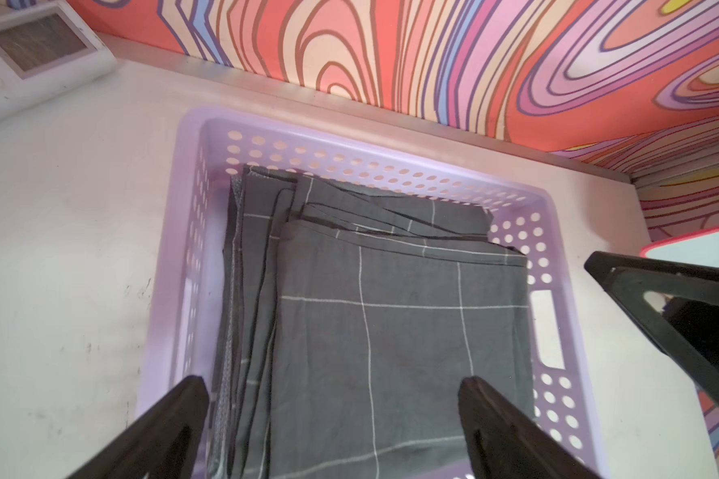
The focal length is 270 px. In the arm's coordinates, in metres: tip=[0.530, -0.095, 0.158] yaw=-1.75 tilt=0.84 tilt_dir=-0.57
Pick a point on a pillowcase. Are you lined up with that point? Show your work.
Pillowcase: at (384, 336)
Spot straight below the gripper: (282, 366)
Gap right in the image ≈ 0.079 m
Gap up in the image ≈ 0.014 m
Image right, in the arm's axes = (cos(yaw), sin(yaw)) = (cos(-1.75), sin(-1.75)) = (-0.178, -0.984)
Image up, in the arm's axes = (-sin(yaw), cos(yaw)) = (0.984, -0.178)
Move = gap right * image right + gap up * image up = 0.079 * (-0.178, -0.984) + 0.014 * (0.984, -0.178) = (0.000, -0.080) m
Target = tip + move = (0.530, -0.095) + (0.000, -0.080) = (0.530, -0.175) m
Length of the move = sqrt(0.000^2 + (-0.080)^2) = 0.080 m
Lined up (within 0.02 m)? 0.080 >= 0.02, so no
